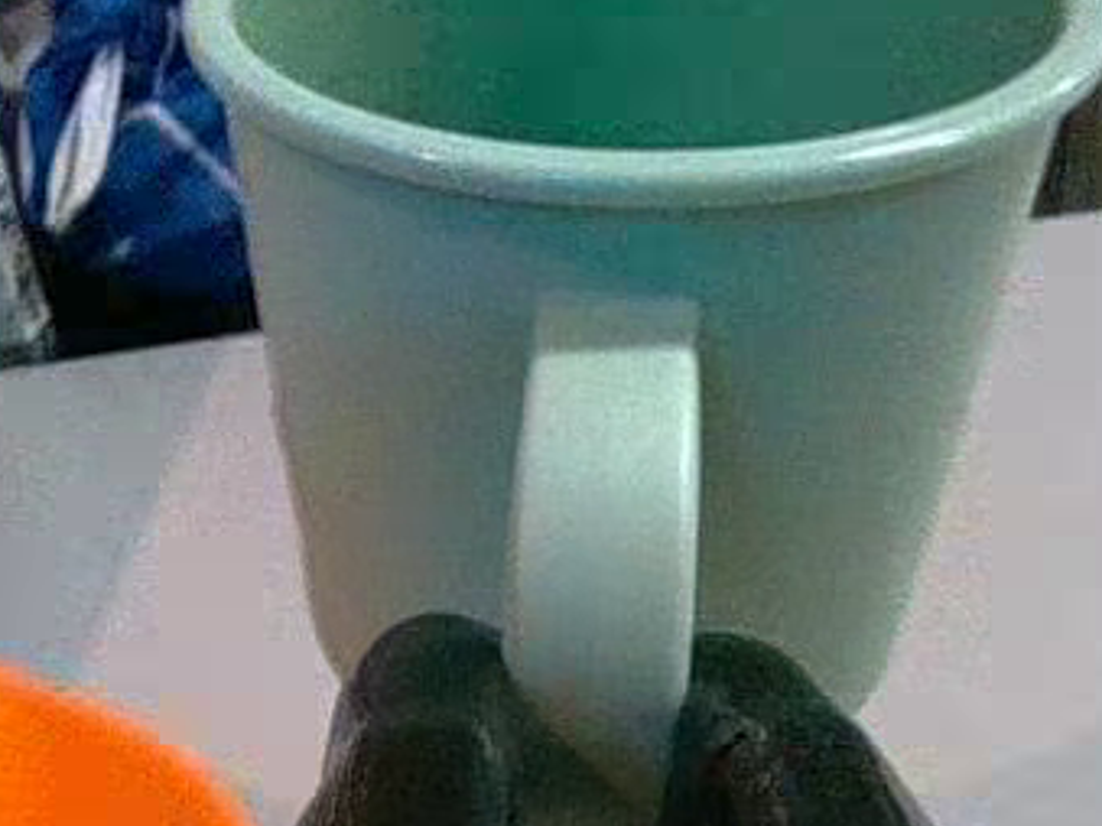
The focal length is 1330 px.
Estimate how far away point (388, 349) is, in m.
0.108
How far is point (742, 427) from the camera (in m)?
0.103
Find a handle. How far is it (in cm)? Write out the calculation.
Pixel: (612, 401)
Edges: (591, 765), (619, 298)
Apparent size = √((619 − 591)² + (765 − 298)²) = 468 px
Physical size ≈ 3.3 cm
Depth = focal length × physical size / apparent size = 1330 × 3.3 / 468 = 9.4 cm
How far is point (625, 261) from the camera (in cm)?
9.2
